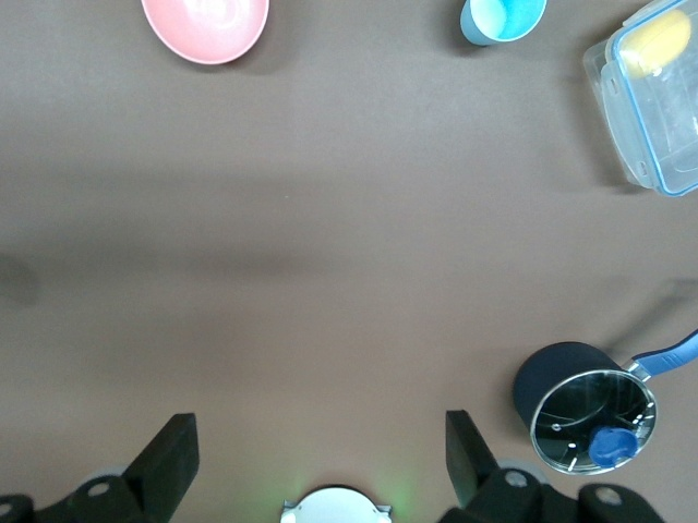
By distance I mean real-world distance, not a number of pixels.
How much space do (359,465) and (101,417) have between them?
0.422m

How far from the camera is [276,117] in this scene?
1.734ft

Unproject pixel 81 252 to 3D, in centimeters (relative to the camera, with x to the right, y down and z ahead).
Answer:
(-37.5, -1.5, 58.1)

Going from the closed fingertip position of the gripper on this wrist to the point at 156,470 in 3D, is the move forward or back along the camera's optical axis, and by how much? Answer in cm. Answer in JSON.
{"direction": "back", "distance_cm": 4.7}

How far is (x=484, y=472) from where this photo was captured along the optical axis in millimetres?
113

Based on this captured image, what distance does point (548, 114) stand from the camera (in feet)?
1.736

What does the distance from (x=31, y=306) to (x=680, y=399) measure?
99.6 cm

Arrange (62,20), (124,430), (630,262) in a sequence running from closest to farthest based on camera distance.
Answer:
(62,20) → (630,262) → (124,430)

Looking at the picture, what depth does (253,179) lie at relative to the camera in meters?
0.552

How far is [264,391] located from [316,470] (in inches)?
6.79

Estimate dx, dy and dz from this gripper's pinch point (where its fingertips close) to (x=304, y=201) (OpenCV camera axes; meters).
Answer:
(-0.051, -0.142, 0.397)

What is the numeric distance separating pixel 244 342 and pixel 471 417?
375mm

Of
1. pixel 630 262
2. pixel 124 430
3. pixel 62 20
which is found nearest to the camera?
pixel 62 20

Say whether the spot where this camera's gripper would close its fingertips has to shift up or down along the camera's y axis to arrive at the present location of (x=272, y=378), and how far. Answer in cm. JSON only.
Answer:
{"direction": "down", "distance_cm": 11.7}

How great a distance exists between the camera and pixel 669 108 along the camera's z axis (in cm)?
46.9

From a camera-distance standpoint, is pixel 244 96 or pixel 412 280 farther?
pixel 412 280

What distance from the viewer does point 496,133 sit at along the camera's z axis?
53.6 cm

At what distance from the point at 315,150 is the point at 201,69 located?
16.8cm

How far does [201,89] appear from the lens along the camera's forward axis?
0.518m

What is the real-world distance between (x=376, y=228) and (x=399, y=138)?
12.0 cm

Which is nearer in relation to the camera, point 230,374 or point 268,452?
point 230,374

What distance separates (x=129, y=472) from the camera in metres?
0.115

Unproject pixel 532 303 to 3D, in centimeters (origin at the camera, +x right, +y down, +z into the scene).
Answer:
(26.2, 5.8, 60.8)

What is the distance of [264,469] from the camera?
699 mm

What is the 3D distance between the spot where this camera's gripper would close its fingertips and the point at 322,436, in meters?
0.562

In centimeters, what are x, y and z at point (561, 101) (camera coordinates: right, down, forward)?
(26.3, -20.3, 52.5)

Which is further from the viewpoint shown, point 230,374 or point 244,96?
point 230,374
